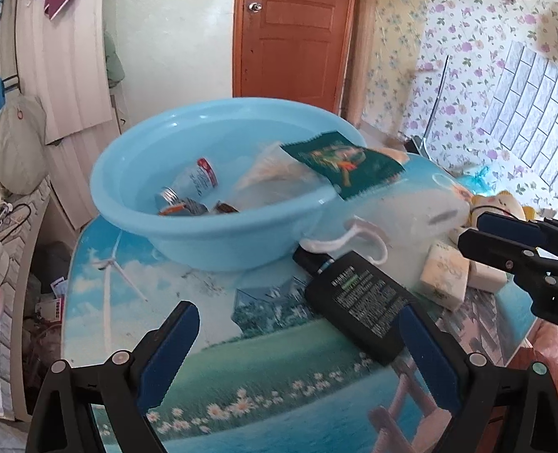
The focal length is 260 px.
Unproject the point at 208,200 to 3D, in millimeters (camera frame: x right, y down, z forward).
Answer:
(-83, -31, 290)

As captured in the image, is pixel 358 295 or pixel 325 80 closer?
pixel 358 295

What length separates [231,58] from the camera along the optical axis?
1.298 meters

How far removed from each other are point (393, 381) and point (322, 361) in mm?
56

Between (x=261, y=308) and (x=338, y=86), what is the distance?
2.007 metres

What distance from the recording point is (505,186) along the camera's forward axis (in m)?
0.952

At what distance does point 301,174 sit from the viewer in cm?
18.3

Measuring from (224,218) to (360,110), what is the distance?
1958mm

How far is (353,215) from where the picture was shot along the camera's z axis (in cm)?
27.9

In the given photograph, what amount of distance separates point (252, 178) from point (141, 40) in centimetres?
143.3

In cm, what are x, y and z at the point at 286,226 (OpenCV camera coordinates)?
(0.5, 0.0, 16.9)

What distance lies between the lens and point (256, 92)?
1.528 metres

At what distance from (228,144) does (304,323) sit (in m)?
0.237

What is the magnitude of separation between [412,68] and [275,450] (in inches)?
71.43

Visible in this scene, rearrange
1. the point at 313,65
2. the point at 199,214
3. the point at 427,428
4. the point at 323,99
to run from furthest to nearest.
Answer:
the point at 323,99 > the point at 313,65 > the point at 199,214 > the point at 427,428

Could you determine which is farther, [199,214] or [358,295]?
[199,214]

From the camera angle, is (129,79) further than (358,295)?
Yes

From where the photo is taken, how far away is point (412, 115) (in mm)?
1383

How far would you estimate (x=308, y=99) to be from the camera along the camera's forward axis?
173.3cm

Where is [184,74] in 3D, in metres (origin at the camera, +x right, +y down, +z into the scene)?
(-0.572, -0.890, 1.239)

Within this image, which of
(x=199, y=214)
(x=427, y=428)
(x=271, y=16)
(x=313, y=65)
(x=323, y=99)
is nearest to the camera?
(x=427, y=428)

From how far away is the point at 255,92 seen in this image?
1526 mm

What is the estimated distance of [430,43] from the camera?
103.1cm
